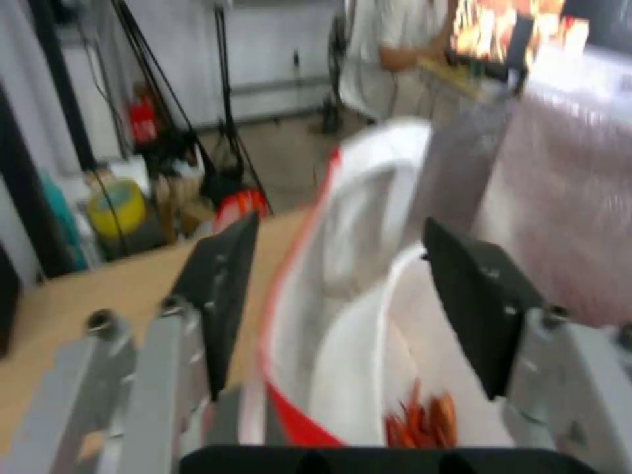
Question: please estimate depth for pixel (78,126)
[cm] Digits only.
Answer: 96.9

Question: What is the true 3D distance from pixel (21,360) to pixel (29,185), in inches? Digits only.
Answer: 10.3

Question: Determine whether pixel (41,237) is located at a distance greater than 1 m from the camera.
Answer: No

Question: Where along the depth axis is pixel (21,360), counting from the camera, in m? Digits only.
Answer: 0.433

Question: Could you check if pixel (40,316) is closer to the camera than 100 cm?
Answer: Yes

